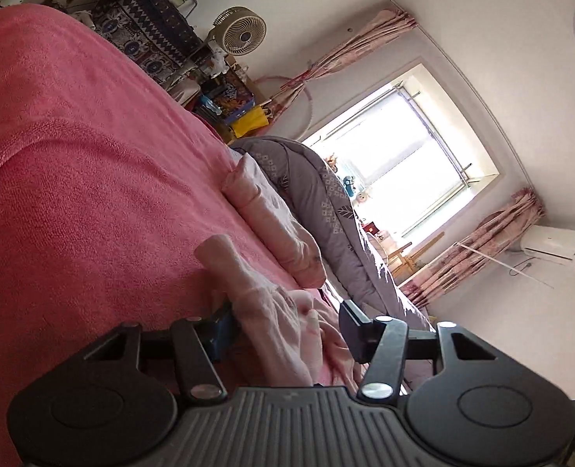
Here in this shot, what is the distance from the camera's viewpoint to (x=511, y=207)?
226.1 centimetres

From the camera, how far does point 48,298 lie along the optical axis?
77mm

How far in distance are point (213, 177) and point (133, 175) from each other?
203 millimetres

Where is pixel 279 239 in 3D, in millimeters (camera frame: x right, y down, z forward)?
(-11, 9, 417)

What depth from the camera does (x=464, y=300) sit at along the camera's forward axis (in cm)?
248.2

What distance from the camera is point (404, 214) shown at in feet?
10.33

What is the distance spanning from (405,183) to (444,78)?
1302 millimetres

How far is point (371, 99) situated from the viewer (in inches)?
109.16

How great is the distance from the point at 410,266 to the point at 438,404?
2690 millimetres

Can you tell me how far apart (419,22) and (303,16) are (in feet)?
4.28

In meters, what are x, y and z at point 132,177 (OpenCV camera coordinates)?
(-0.095, -0.034, 0.159)

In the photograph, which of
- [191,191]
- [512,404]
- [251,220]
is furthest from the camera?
[251,220]

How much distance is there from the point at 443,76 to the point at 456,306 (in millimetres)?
2351

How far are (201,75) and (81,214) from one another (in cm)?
181.8

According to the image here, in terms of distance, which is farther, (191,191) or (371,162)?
(371,162)

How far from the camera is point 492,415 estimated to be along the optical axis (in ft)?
0.14

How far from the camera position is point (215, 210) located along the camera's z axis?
27.7 cm

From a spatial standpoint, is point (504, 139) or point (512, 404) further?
point (504, 139)

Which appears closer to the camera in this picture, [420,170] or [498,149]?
[498,149]

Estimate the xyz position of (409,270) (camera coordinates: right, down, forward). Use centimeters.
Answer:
(110.7, 33.3, 248.0)

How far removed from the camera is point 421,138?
308.2cm

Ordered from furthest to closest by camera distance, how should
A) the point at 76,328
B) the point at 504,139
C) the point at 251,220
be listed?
the point at 504,139 → the point at 251,220 → the point at 76,328

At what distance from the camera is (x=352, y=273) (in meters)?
1.11
